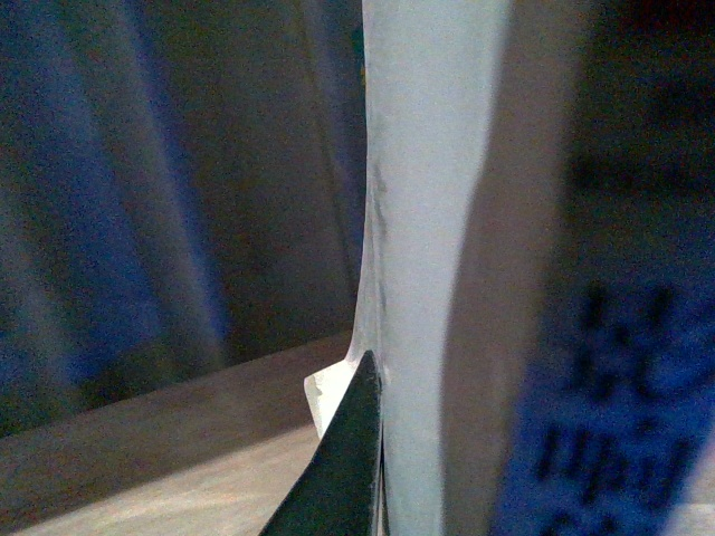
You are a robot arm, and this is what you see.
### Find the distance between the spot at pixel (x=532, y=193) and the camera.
about 0.092 metres

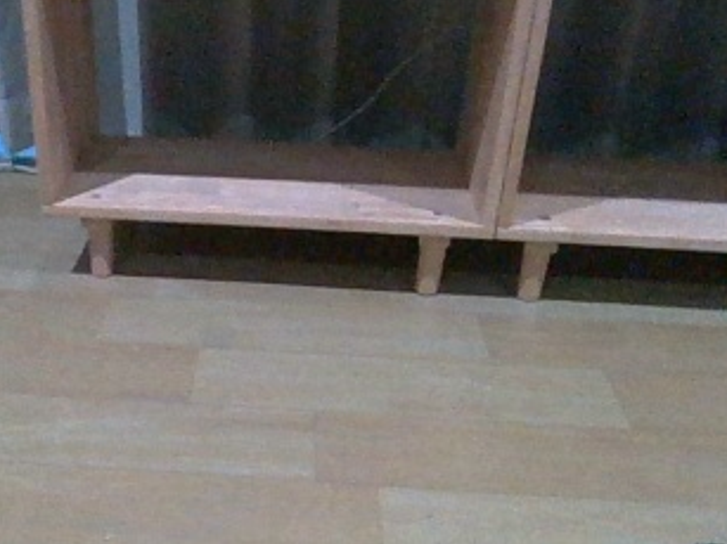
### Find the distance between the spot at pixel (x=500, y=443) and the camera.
about 1.027 metres

